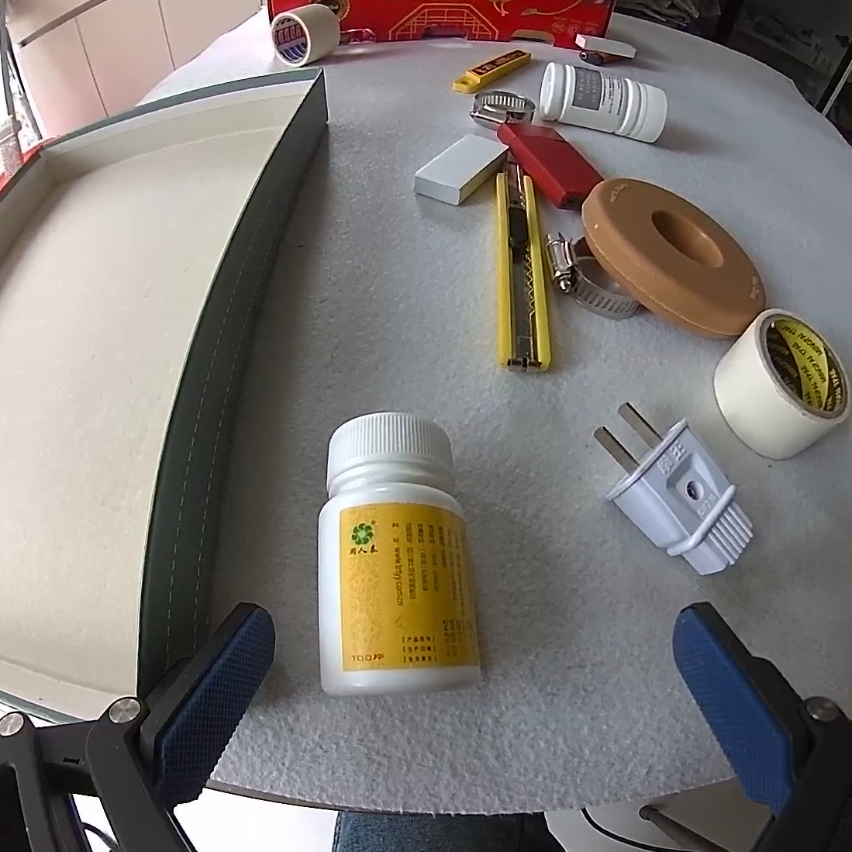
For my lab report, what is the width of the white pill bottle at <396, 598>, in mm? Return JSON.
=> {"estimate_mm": 32}
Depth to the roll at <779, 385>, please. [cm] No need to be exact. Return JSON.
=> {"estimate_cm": 13}
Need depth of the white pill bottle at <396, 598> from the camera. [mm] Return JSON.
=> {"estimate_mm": 88}
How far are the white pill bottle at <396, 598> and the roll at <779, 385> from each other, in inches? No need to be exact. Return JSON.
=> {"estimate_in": 5}
